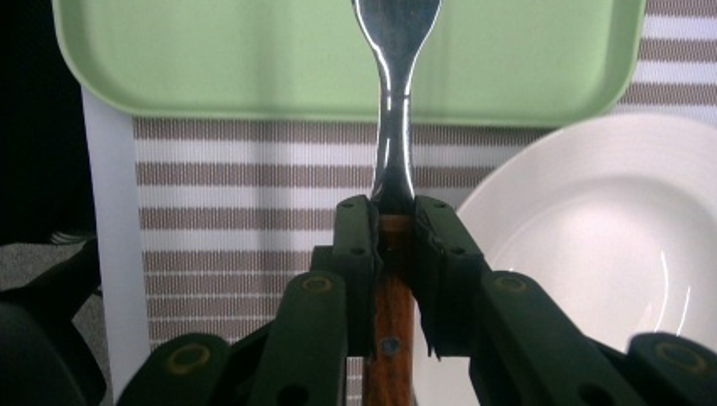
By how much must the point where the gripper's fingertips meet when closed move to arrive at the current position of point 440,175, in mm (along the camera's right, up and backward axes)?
(36, 22, -87)

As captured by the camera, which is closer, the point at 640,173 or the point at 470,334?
the point at 470,334

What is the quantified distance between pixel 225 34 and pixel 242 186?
73 millimetres

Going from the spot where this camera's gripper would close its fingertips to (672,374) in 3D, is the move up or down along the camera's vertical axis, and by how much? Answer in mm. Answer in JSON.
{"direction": "down", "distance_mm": 18}

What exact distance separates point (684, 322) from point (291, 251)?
229mm

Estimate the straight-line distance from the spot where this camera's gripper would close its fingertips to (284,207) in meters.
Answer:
0.093

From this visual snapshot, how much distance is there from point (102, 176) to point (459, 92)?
18.5 centimetres

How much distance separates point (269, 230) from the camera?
0.194 metres

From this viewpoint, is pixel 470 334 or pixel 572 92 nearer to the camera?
pixel 470 334

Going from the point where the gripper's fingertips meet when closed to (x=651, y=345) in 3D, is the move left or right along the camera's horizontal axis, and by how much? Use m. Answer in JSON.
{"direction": "right", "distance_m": 0.037}

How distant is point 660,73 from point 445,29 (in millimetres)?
124

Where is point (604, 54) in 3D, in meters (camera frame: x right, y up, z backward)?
(0.130, 0.078, -0.193)

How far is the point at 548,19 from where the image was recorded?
0.188 metres

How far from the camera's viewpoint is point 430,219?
3.57 inches

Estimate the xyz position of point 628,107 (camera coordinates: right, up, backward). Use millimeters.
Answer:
(149, 53, -201)

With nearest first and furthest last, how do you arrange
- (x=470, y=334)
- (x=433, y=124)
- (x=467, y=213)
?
(x=470, y=334) < (x=467, y=213) < (x=433, y=124)

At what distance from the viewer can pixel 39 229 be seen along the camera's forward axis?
268mm

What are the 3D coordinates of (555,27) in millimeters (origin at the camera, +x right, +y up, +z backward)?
(103, 91, -189)

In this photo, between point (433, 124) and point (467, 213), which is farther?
point (433, 124)

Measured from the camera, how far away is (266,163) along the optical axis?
18.8 cm

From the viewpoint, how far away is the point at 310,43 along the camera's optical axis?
7.01 inches

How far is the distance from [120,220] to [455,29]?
0.639ft

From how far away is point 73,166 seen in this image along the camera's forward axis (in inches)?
9.56

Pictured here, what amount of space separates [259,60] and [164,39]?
44mm

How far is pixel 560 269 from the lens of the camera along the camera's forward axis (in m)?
0.210

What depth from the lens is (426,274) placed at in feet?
0.275

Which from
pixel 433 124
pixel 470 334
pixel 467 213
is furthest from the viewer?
pixel 433 124
